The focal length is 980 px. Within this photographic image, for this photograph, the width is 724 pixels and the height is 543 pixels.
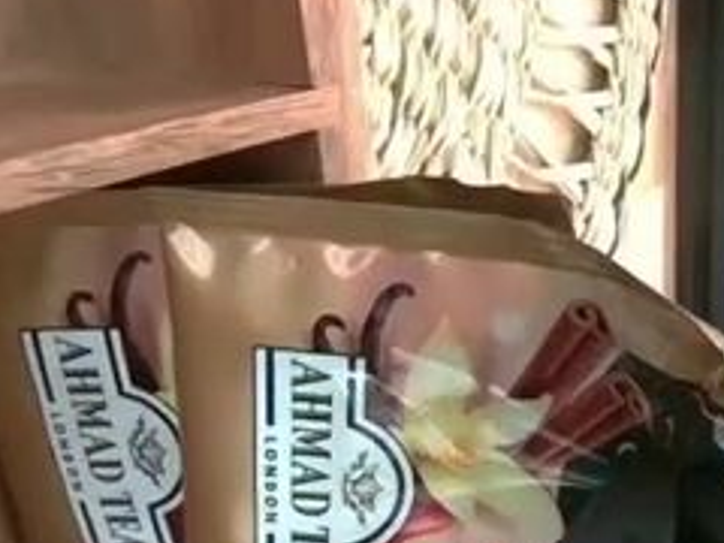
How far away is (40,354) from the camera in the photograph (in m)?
0.12

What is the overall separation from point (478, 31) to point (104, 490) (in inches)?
4.86

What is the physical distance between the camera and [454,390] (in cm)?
10.7

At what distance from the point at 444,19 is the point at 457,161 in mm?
29

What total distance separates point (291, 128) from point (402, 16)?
0.09 metres

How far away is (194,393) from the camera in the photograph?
0.12m

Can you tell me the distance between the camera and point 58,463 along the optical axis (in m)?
0.13

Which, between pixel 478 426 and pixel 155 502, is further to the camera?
pixel 155 502

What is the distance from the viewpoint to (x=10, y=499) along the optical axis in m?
0.14

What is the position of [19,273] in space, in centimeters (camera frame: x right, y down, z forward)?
(-3.7, 0.0, 12.1)

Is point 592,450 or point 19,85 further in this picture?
point 19,85

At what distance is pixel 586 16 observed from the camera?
0.24m

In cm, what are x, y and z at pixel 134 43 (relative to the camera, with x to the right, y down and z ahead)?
(-2.6, -2.7, 12.5)

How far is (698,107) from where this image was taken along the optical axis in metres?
0.28

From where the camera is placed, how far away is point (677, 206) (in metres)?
0.30

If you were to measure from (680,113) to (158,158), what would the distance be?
0.729 feet

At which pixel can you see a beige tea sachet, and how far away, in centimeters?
(399,469), 11.1 centimeters

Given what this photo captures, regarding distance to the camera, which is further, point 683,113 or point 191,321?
point 683,113
